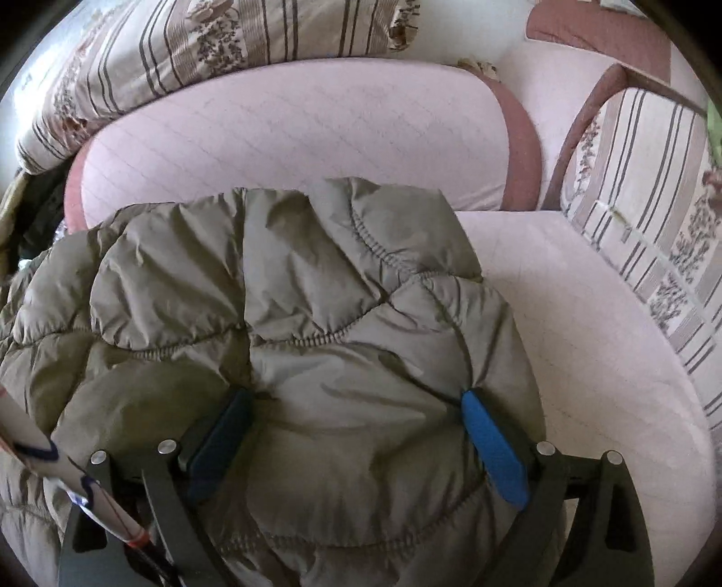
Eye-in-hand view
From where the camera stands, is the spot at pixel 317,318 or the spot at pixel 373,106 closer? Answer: The spot at pixel 317,318.
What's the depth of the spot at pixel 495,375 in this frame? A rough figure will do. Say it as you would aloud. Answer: One hundred seven millimetres.
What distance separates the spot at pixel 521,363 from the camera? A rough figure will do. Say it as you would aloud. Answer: One hundred seven millimetres.
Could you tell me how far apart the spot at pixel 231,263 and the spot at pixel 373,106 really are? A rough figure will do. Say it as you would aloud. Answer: Two hundred eighty millimetres.
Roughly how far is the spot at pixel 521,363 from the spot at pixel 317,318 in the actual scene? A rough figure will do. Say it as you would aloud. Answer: Ninety-four millimetres.
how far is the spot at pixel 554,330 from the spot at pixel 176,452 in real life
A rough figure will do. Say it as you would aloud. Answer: Two hundred eighty-five millimetres.
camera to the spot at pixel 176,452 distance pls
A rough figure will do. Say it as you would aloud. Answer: Sixty-three millimetres.
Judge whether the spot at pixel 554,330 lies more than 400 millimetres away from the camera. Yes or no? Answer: No.
